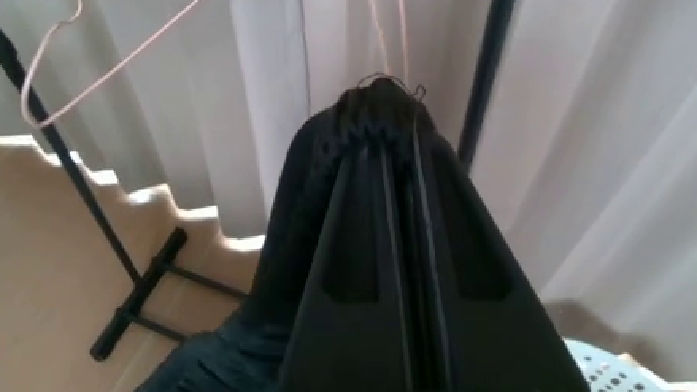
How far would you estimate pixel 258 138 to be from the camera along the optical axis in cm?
101.0

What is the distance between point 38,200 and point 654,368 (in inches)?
71.79

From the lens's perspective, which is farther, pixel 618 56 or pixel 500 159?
pixel 500 159

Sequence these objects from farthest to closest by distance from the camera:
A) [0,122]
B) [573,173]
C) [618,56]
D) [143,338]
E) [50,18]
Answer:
[0,122]
[143,338]
[50,18]
[573,173]
[618,56]

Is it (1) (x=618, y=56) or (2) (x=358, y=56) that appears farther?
(2) (x=358, y=56)

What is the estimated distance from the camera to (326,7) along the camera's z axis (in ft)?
2.75

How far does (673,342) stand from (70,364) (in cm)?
145.3

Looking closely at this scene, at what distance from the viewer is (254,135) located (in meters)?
1.00

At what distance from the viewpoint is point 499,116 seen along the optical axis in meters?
0.81

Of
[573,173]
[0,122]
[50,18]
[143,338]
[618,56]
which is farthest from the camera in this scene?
[0,122]

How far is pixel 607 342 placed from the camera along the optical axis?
1.24 metres

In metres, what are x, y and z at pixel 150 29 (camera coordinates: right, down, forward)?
(-0.398, -0.337, 1.031)

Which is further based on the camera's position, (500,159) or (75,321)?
(75,321)

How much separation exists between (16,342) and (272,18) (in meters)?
1.16

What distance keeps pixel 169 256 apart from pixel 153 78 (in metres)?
0.58

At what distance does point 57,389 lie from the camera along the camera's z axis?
1324mm

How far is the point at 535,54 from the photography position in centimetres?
71.9

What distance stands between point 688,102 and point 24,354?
5.124 ft

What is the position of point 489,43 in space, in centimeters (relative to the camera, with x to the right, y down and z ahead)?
(12.5, -13.4, 44.5)

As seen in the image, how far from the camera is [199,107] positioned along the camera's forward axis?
3.624ft

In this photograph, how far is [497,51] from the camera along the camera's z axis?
1.474 feet

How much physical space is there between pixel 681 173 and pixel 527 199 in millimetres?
295

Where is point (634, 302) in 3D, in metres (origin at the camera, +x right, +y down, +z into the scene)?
(0.594, 0.220, 1.073)
